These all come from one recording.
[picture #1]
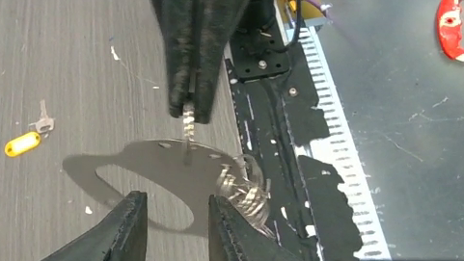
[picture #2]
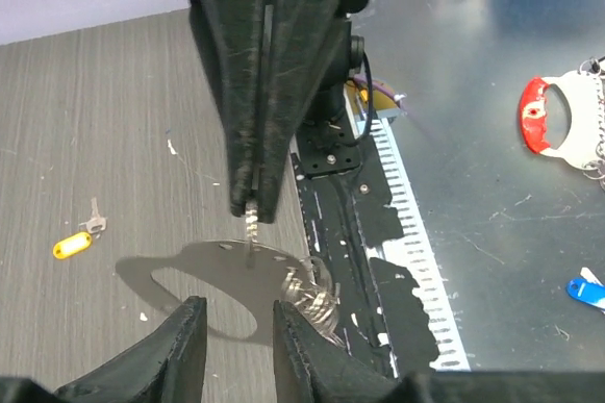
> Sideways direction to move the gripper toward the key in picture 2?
left
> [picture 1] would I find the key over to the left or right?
left
